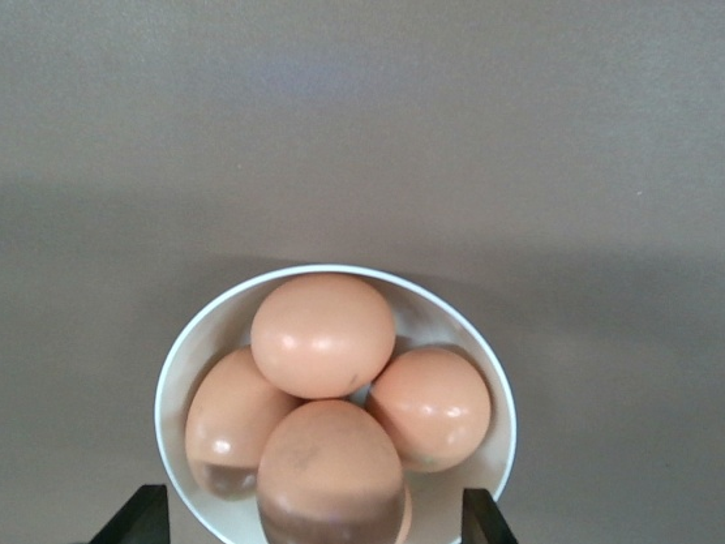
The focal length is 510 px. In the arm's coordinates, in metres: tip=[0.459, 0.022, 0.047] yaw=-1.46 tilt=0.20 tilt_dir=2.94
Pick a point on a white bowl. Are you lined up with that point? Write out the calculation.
White bowl: at (429, 320)
Going straight down, the gripper lands at: (319, 498)
Error right in the picture ~ 0.037 m
Error up in the picture ~ 0.051 m
Picture right, in the arm's axes = (cos(yaw), sin(yaw)) = (cos(-1.46), sin(-1.46)) = (0.111, -0.994)
Picture up, in the arm's axes = (-sin(yaw), cos(yaw)) = (0.994, 0.111)
Move = error right * picture right + error up * picture up = 0.037 * (0.111, -0.994) + 0.051 * (0.994, 0.111) = (0.055, -0.031) m
New position = tip + move = (0.459, 0.022) + (0.055, -0.031) = (0.514, -0.009) m
Distance to move = sqrt(0.055**2 + (-0.031)**2) = 0.063 m
Lined up (within 0.02 m)? 0.063 >= 0.02, so no
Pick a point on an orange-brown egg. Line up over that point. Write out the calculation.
Orange-brown egg: at (330, 479)
Going straight down, the gripper lands at: (319, 498)
Error right in the picture ~ 0.005 m
Error up in the picture ~ 0.022 m
Picture right, in the arm's axes = (cos(yaw), sin(yaw)) = (cos(-1.46), sin(-1.46)) = (0.111, -0.994)
Picture up, in the arm's axes = (-sin(yaw), cos(yaw)) = (0.994, 0.111)
Move = error right * picture right + error up * picture up = 0.005 * (0.111, -0.994) + 0.022 * (0.994, 0.111) = (0.022, -0.003) m
New position = tip + move = (0.459, 0.022) + (0.022, -0.003) = (0.481, 0.019) m
Distance to move = sqrt(0.022**2 + (-0.003)**2) = 0.022 m
Lined up already (within 0.02 m)? 0.022 >= 0.02, so no
